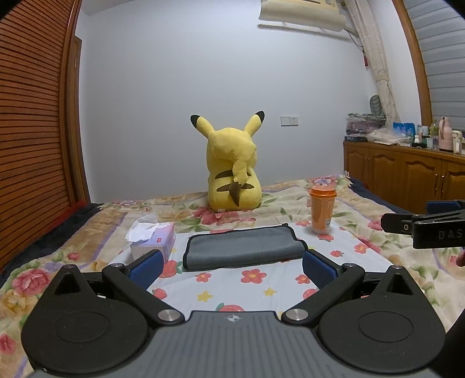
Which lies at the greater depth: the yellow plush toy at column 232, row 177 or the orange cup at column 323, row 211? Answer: the yellow plush toy
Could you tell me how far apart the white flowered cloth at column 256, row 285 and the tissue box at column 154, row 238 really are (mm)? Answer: 275 millimetres
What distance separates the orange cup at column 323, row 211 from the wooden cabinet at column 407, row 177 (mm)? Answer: 1135 millimetres
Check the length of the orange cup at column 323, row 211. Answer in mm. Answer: 141 millimetres
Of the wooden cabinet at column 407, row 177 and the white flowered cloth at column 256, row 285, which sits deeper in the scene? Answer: the wooden cabinet
